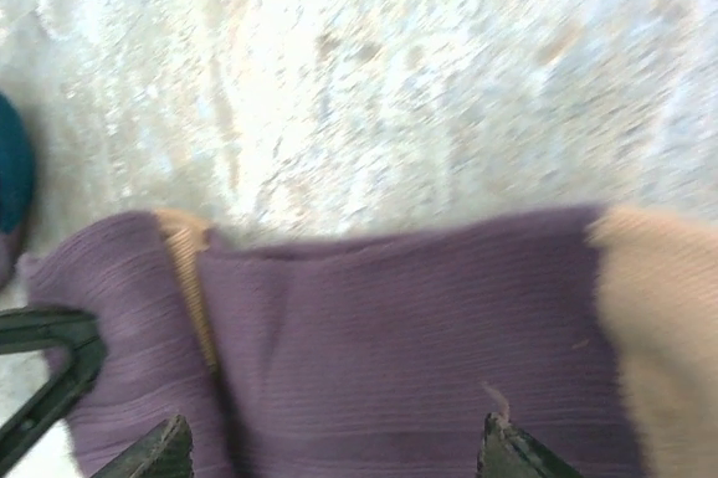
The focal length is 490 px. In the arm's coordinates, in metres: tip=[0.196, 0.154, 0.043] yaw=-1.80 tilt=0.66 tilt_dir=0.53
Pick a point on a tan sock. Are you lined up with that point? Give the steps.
Tan sock: at (184, 230)
Spot straight below the gripper: (389, 406)
Offset right in the picture ≈ -0.062 m
Offset up in the picture ≈ 0.046 m
Picture right, in the arm's axes = (cos(yaw), sin(yaw)) = (cos(-1.80), sin(-1.80)) = (-0.227, -0.974)
Picture up, in the arm's axes = (-sin(yaw), cos(yaw)) = (0.974, -0.227)
Move = offset right * picture right + offset up * picture up = -0.062 * (-0.227, -0.974) + 0.046 * (0.974, -0.227) = (0.059, 0.050) m
New position = tip + move = (0.196, 0.154) + (0.059, 0.050) = (0.255, 0.204) m
Length of the move = sqrt(0.059^2 + 0.050^2) = 0.077 m
Lined up (within 0.02 m)? 0.077 >= 0.02, so no
